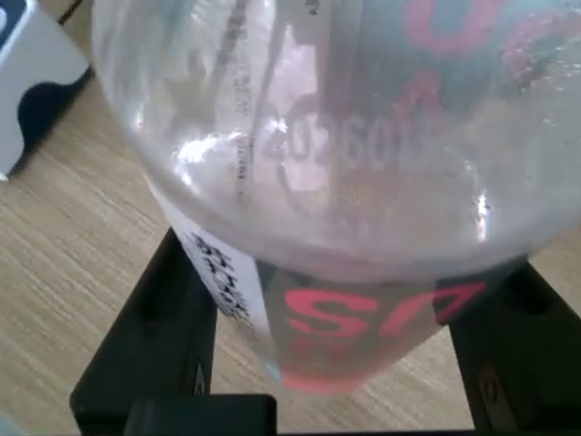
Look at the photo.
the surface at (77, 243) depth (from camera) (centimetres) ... 27.4
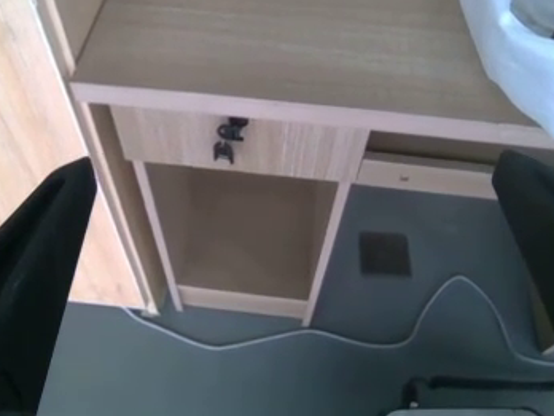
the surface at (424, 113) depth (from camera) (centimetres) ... 53.3
